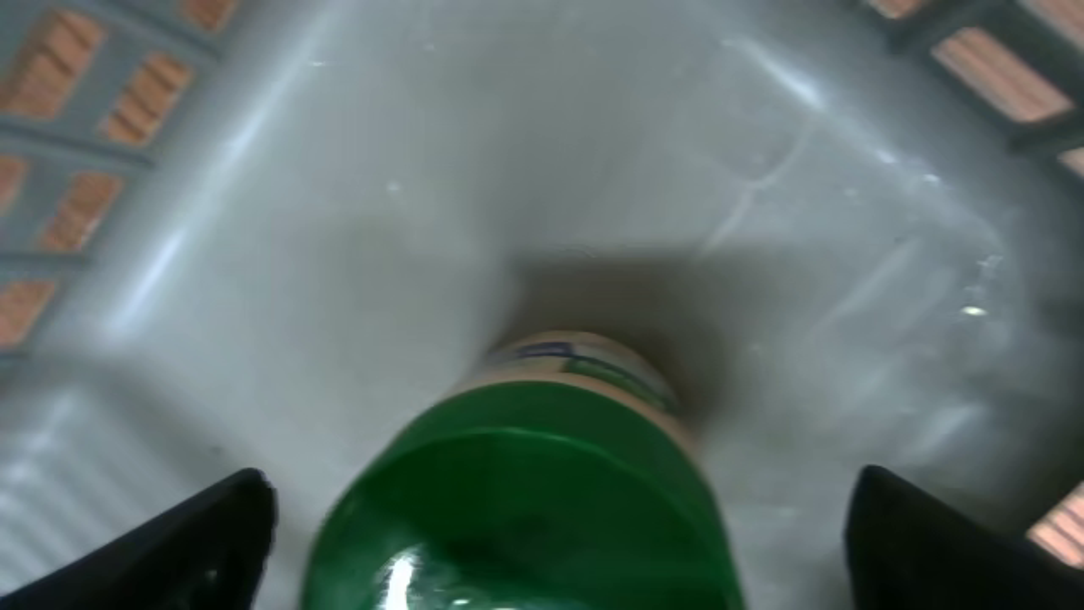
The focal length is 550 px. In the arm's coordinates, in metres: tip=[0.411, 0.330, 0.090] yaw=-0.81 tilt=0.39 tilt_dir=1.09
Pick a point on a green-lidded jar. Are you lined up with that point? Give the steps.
Green-lidded jar: at (532, 502)
Where the gripper would land: (538, 501)
Gap right in the image ≈ 0.002 m
Gap up in the image ≈ 0.008 m
Image right, in the arm's axes = (cos(yaw), sin(yaw)) = (cos(-0.81), sin(-0.81)) = (0.689, -0.724)
Image up, in the arm's axes = (-sin(yaw), cos(yaw)) = (0.724, 0.689)
Move = gap right × image right + gap up × image up = 0.002 × (0.689, -0.724) + 0.008 × (0.724, 0.689) = (0.007, 0.004) m
New position = tip + move = (0.411, 0.330) + (0.007, 0.004) = (0.418, 0.334) m
Distance to move = √(0.007² + 0.004²) = 0.008 m
Lined up (within 0.02 m)? 0.008 < 0.02, so yes
